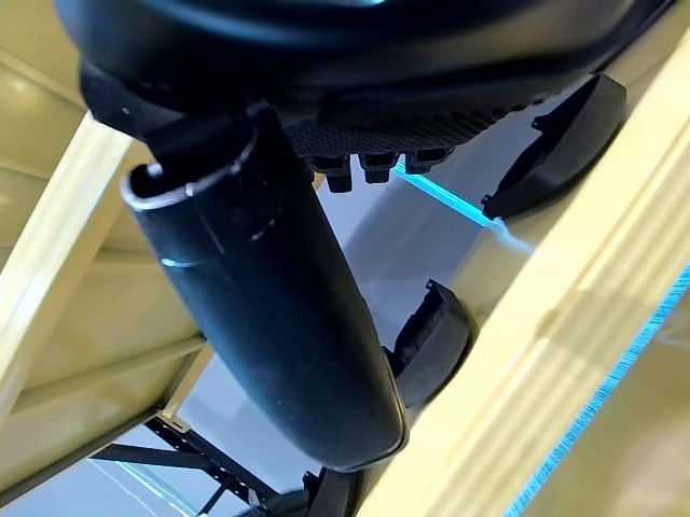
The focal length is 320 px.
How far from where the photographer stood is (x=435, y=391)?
35.7cm

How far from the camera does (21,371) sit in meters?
0.305

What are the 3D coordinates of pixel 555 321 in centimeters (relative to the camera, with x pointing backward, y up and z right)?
(-23.7, -3.8, 15.3)

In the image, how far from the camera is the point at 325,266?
6.3 centimetres

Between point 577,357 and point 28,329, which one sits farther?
point 28,329

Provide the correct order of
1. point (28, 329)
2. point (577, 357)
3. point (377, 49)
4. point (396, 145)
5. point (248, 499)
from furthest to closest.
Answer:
point (248, 499) → point (28, 329) → point (577, 357) → point (396, 145) → point (377, 49)

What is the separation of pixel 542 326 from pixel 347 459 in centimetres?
21.3

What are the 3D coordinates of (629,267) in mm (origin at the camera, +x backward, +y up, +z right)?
(-225, 1, 197)

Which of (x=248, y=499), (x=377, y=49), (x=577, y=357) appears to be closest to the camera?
(x=377, y=49)

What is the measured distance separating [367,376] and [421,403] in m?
0.332

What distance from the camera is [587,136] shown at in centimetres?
33.3

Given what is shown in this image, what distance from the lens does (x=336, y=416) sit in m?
0.078

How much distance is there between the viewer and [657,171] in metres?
0.231

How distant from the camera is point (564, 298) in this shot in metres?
0.240

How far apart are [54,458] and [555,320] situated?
73.2 cm

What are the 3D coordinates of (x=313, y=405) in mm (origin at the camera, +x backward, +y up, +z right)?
(-75, -32, -7)

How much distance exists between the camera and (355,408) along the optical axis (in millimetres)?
77

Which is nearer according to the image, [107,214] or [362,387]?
[362,387]

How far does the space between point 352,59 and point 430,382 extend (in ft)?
1.131

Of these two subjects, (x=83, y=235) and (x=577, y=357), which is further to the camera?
(x=83, y=235)

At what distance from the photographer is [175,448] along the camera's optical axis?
2.472 ft

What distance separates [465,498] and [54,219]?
407 millimetres

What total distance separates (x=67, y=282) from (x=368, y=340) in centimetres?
35.0
